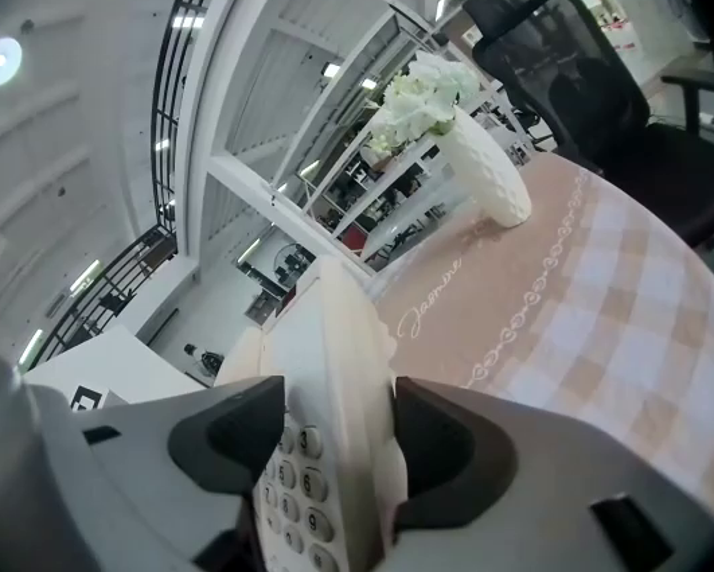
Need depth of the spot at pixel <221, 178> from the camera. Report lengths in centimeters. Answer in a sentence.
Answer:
The camera sees the spot at pixel <221, 178> at a depth of 175.2 centimeters.
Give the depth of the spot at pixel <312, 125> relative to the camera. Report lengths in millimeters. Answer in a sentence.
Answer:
The z-distance from the camera to the spot at pixel <312, 125> is 1454 millimeters.
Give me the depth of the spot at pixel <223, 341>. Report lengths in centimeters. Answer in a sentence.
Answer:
The spot at pixel <223, 341> has a depth from the camera of 385.2 centimeters.
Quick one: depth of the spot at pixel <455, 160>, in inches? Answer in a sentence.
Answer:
Measured from the camera, the spot at pixel <455, 160> is 9.3 inches away.
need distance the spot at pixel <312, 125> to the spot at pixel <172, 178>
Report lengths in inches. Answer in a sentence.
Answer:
The estimated distance from the spot at pixel <172, 178> to the spot at pixel <312, 125> is 103.1 inches.
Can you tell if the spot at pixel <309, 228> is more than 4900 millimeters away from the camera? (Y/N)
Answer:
N
